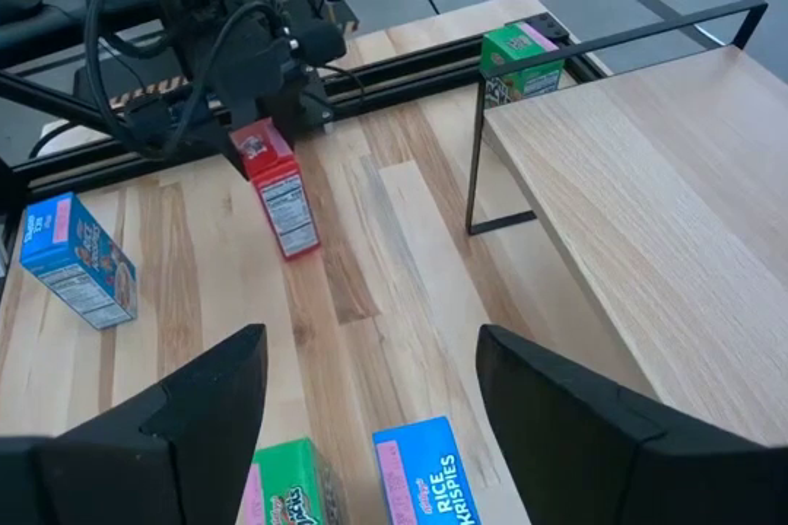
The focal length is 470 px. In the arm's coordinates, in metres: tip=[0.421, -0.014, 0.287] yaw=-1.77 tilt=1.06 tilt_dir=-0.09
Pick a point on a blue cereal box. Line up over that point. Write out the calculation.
Blue cereal box: at (73, 257)
Going straight down, the gripper lands at: (413, 509)
Error right in the picture ~ -0.264 m
Error up in the picture ~ 0.202 m
Picture right, in the arm's axes = (cos(yaw), sin(yaw)) = (cos(-1.77), sin(-1.77)) = (-0.198, -0.980)
Picture up, in the arm's axes = (-sin(yaw), cos(yaw)) = (0.980, -0.198)
Move = error right * picture right + error up * picture up = -0.264 * (-0.198, -0.980) + 0.202 * (0.980, -0.198) = (0.250, 0.219) m
New position = tip + move = (0.421, -0.014) + (0.250, 0.219) = (0.671, 0.205) m
Distance to move = sqrt(0.250**2 + 0.219**2) = 0.332 m
Lined up before moving (within 0.02 m)? 0.332 >= 0.02, so no
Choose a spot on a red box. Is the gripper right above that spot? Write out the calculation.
Red box: at (272, 166)
Going straight down, the gripper lands at: (413, 509)
Error right in the picture ~ -0.092 m
Error up in the picture ~ 0.268 m
Picture right, in the arm's axes = (cos(yaw), sin(yaw)) = (cos(-1.77), sin(-1.77)) = (-0.198, -0.980)
Picture up, in the arm's axes = (-sin(yaw), cos(yaw)) = (0.980, -0.198)
Move = error right * picture right + error up * picture up = -0.092 * (-0.198, -0.980) + 0.268 * (0.980, -0.198) = (0.281, 0.037) m
New position = tip + move = (0.421, -0.014) + (0.281, 0.037) = (0.702, 0.023) m
Distance to move = sqrt(0.281**2 + 0.037**2) = 0.283 m
Lined up (within 0.02 m)? 0.283 >= 0.02, so no
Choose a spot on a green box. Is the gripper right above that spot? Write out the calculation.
Green box: at (511, 43)
Going straight down, the gripper lands at: (413, 509)
Error right in the picture ~ 0.134 m
Error up in the picture ~ 0.390 m
Picture right, in the arm's axes = (cos(yaw), sin(yaw)) = (cos(-1.77), sin(-1.77)) = (-0.198, -0.980)
Picture up, in the arm's axes = (-sin(yaw), cos(yaw)) = (0.980, -0.198)
Move = error right * picture right + error up * picture up = 0.134 * (-0.198, -0.980) + 0.390 * (0.980, -0.198) = (0.356, -0.209) m
New position = tip + move = (0.421, -0.014) + (0.356, -0.209) = (0.777, -0.223) m
Distance to move = sqrt(0.356**2 + (-0.209)**2) = 0.413 m
Lined up (within 0.02 m)? 0.413 >= 0.02, so no
